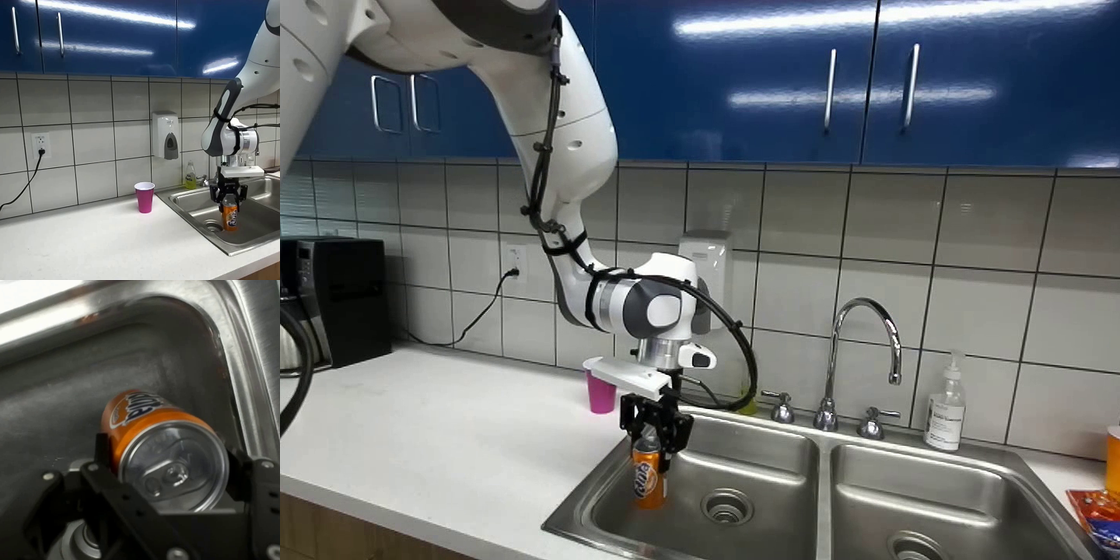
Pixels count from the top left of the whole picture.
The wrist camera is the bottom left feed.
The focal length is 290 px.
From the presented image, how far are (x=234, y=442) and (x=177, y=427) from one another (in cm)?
13.8

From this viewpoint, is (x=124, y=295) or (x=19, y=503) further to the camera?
(x=124, y=295)

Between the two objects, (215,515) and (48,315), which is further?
(48,315)

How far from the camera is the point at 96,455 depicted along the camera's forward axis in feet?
0.450

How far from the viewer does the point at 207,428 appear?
0.483 feet

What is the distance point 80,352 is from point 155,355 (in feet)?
0.273

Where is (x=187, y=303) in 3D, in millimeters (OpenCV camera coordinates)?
(34, -85, 214)

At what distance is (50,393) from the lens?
1.047 ft

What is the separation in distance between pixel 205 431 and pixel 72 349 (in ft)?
0.691

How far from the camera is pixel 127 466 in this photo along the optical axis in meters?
0.142

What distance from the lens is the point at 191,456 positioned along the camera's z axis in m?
0.150

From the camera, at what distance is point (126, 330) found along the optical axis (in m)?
0.310

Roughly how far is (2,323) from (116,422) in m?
0.112

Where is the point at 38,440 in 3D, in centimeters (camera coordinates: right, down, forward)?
(-12.2, 2.5, 33.1)

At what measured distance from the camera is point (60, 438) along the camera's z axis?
0.335 metres

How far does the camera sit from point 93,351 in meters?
0.313

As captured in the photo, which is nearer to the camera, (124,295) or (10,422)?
(124,295)
